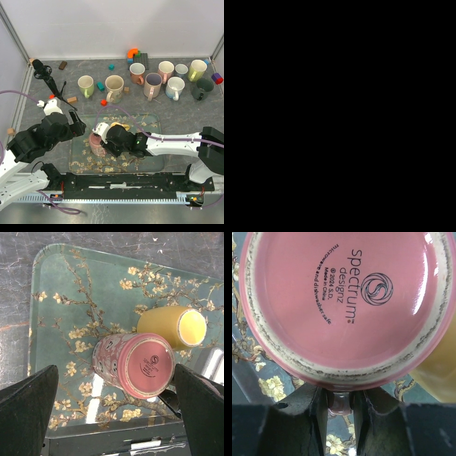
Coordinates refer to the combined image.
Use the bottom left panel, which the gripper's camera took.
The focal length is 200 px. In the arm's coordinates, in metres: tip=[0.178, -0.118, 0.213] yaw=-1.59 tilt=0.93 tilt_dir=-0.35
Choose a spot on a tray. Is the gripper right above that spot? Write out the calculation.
Tray: at (57, 293)
Spot straight below the gripper: (69, 353)
Error right in the picture ~ -0.018 m
Error up in the picture ~ 0.098 m
Picture right, in the arm's axes = (cos(yaw), sin(yaw)) = (cos(-1.59), sin(-1.59)) = (-0.019, -1.000)
Picture up, in the arm's axes = (-sin(yaw), cos(yaw)) = (1.000, -0.019)
Move = error right * picture right + error up * picture up = -0.018 * (-0.019, -1.000) + 0.098 * (1.000, -0.019) = (0.098, 0.016) m
New position = tip + move = (0.178, -0.118) + (0.098, 0.016) = (0.276, -0.102) m
Distance to move = sqrt(0.098**2 + 0.016**2) = 0.099 m
Lined up (within 0.02 m)? 0.099 >= 0.02, so no
